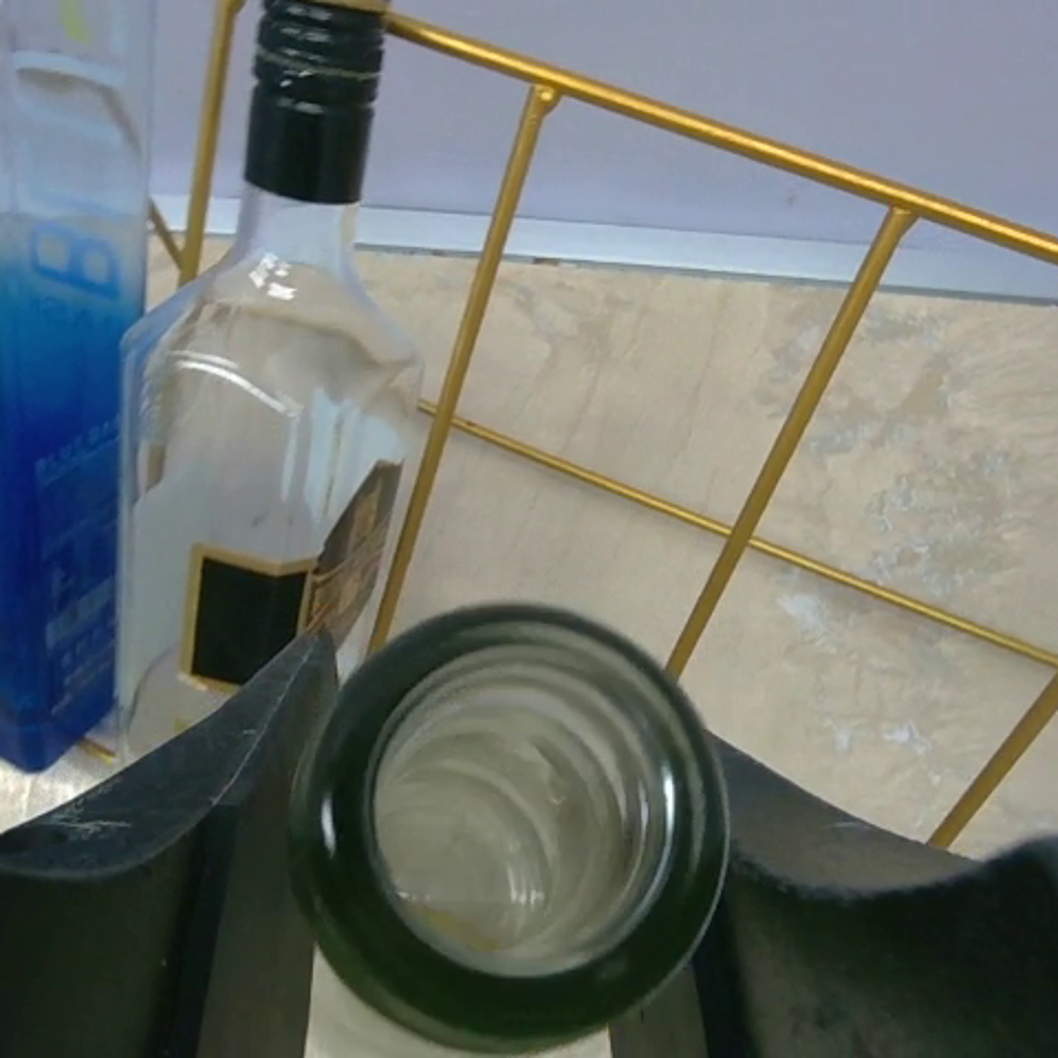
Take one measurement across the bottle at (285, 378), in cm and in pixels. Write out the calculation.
True size ≈ 7.6 cm
Endpoints: (126, 375), (416, 381)
Apparent size = √((416 − 126)² + (381 − 375)²) = 290 px
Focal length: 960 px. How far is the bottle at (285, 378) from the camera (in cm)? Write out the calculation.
Depth = focal length × true size ÷ apparent size = 960 × 7.6 ÷ 290 = 25.2 cm
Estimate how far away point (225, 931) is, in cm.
7.1
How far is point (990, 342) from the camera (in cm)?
41.7
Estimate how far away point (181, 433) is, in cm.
24.7
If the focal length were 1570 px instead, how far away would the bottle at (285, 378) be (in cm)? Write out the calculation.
Depth = focal length × true size ÷ apparent size = 1570 × 7.6 ÷ 290 = 41.1 cm
